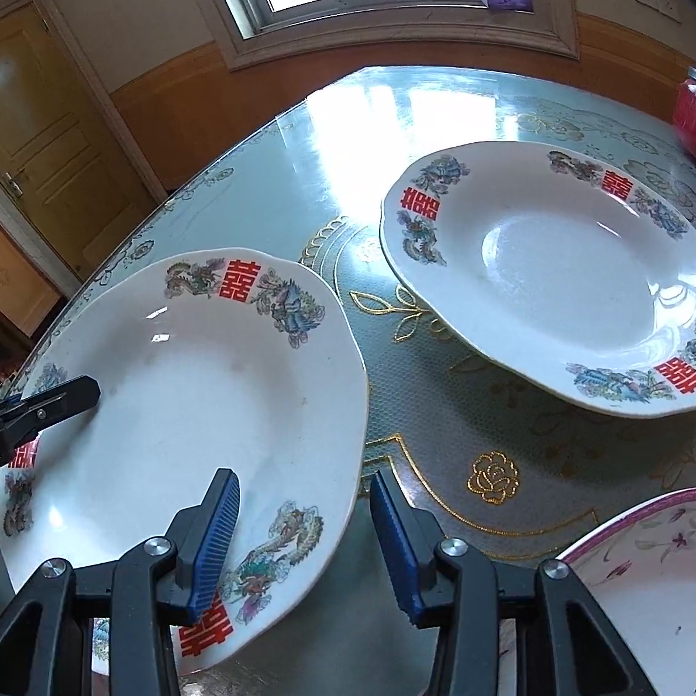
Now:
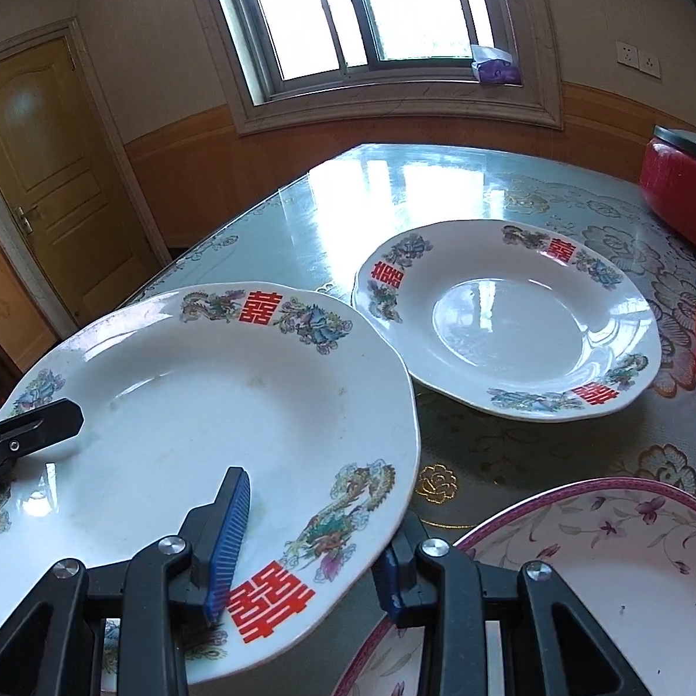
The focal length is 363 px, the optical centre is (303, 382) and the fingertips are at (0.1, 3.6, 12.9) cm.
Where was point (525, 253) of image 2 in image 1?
[578, 185]
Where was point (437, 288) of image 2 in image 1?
[481, 222]
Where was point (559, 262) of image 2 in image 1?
[617, 200]
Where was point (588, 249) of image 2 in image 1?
[646, 187]
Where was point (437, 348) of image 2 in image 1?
[488, 297]
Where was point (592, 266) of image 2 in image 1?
[654, 208]
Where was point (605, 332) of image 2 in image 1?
[674, 291]
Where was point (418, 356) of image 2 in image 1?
[467, 308]
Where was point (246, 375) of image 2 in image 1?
[228, 358]
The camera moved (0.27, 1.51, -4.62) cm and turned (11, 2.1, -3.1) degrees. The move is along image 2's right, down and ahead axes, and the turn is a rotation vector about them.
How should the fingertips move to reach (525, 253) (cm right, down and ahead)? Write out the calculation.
Match in image 1: (578, 185)
Lens distortion: too large to triangulate
Depth ≈ 22.5 cm
Right of the camera ≈ 16.8 cm
Down from the camera ≈ -9.8 cm
From the fingertips = (right, down, depth) − fingertips = (16.8, -9.8, 22.5) − (0.1, 3.6, 12.9) = (16.7, -13.4, 9.6) cm
Would closing now pinch that exact spot? no
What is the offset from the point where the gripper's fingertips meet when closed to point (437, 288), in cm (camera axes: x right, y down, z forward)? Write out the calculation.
Match in image 1: (481, 222)
Lens distortion: too large to triangulate
Depth ≈ 23.7 cm
Right of the camera ≈ 9.4 cm
Down from the camera ≈ -6.6 cm
From the fingertips = (right, down, depth) − fingertips = (9.4, -6.6, 23.7) − (0.1, 3.6, 12.9) = (9.3, -10.2, 10.8) cm
Would closing now pinch that exact spot? no
